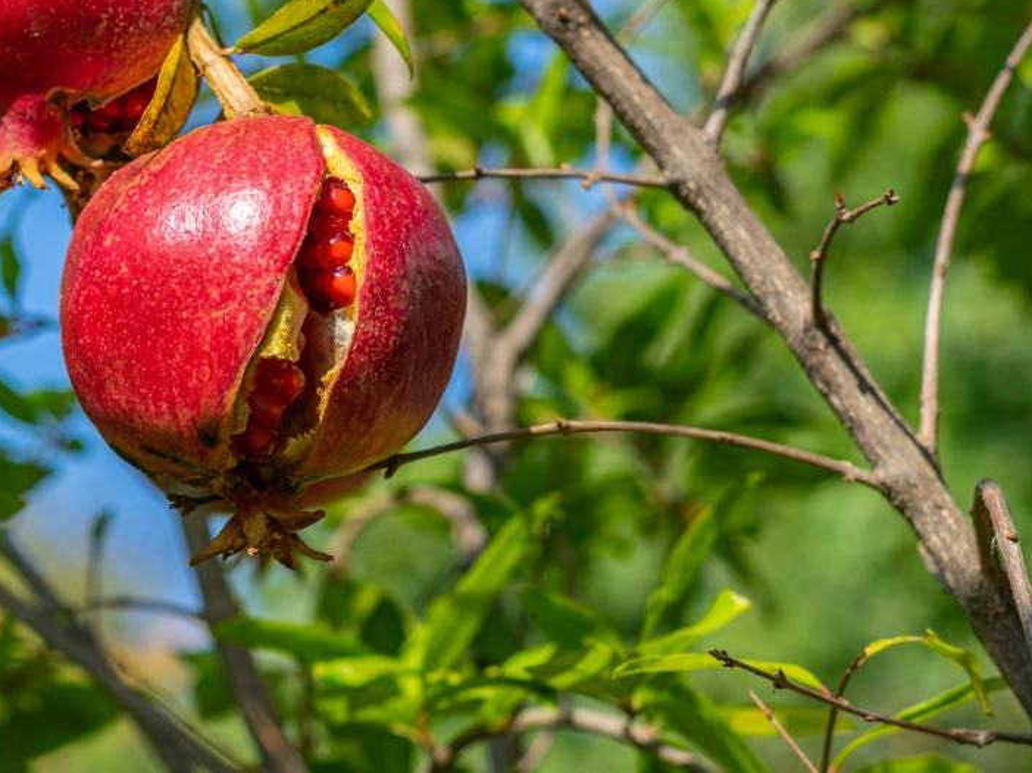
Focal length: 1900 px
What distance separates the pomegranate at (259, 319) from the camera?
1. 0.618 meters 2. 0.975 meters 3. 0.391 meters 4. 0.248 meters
3
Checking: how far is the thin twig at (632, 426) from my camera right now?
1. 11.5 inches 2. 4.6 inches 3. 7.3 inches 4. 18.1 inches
4
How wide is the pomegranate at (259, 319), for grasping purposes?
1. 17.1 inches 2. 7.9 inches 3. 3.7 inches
3
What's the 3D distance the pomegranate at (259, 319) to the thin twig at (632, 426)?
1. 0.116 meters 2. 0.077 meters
1
